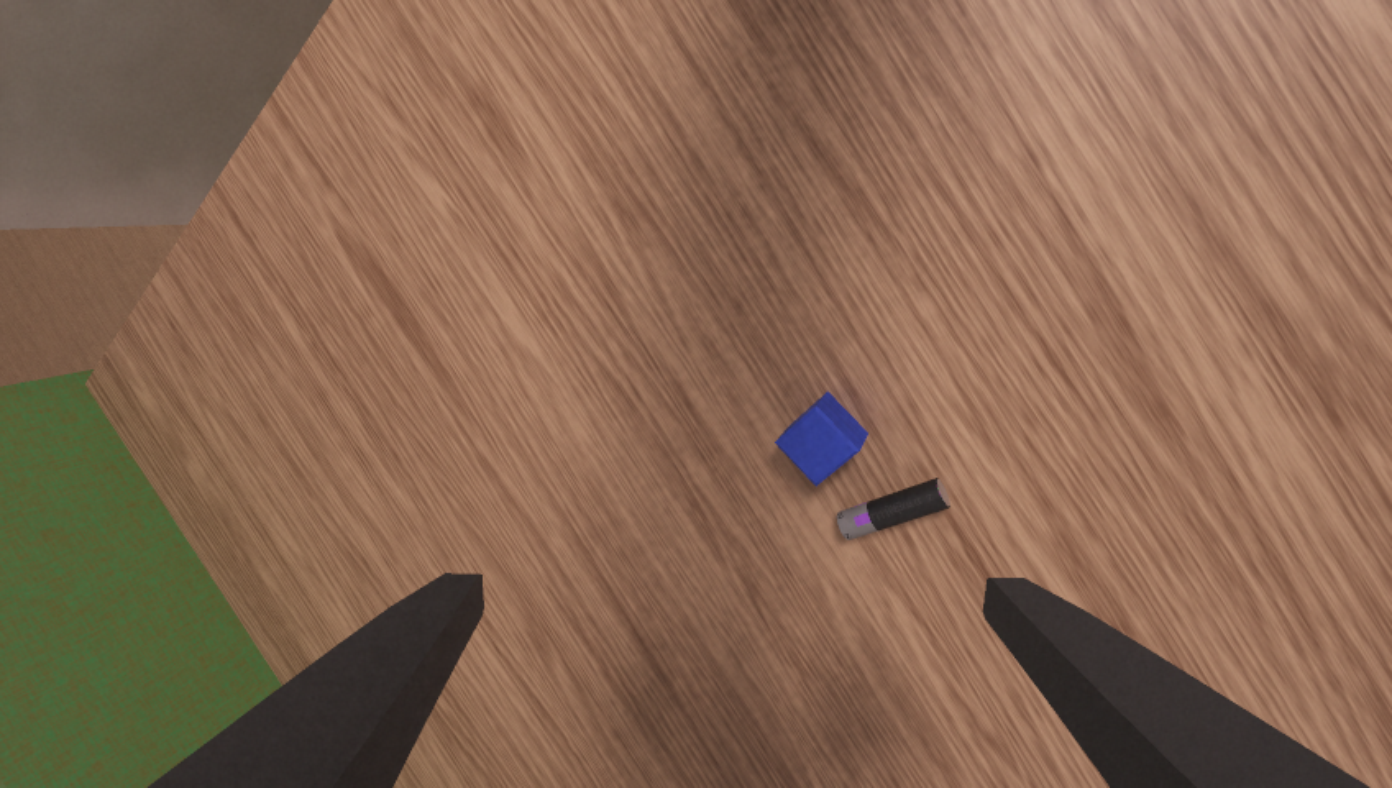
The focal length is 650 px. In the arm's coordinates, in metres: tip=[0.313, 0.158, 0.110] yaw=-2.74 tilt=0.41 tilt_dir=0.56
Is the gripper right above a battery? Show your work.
Battery: pixel (893, 509)
Where the gripper would land: (874, 371)
Offset right in the image: about 0.016 m
Offset up in the image: about -0.060 m
Image right, in the arm's axes = (cos(yaw), sin(yaw)) = (cos(-2.74), sin(-2.74)) = (-0.920, -0.391)
Image up, in the arm's axes = (-sin(yaw), cos(yaw)) = (0.391, -0.920)
Move = offset right * image right + offset up * image up = 0.016 * (-0.920, -0.391) + (-0.060) * (0.391, -0.920) = (-0.038, 0.049) m
New position = tip + move = (0.313, 0.158) + (-0.038, 0.049) = (0.275, 0.207) m
Length of the move = sqrt((-0.038)^2 + 0.049^2) = 0.062 m
Lined up (within 0.02 m)? 0.062 >= 0.02, so no
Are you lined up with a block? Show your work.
Block: pixel (823, 439)
Where the gripper would land: (874, 371)
Offset right in the image: about -0.015 m
Offset up in the image: about -0.026 m
Image right, in the arm's axes = (cos(yaw), sin(yaw)) = (cos(-2.74), sin(-2.74)) = (-0.920, -0.391)
Image up, in the arm's axes = (-sin(yaw), cos(yaw)) = (0.391, -0.920)
Move = offset right * image right + offset up * image up = -0.015 * (-0.920, -0.391) + (-0.026) * (0.391, -0.920) = (0.004, 0.030) m
New position = tip + move = (0.313, 0.158) + (0.004, 0.030) = (0.317, 0.188) m
Length of the move = sqrt(0.004^2 + 0.030^2) = 0.030 m
Lined up (within 0.02 m)? 0.030 >= 0.02, so no
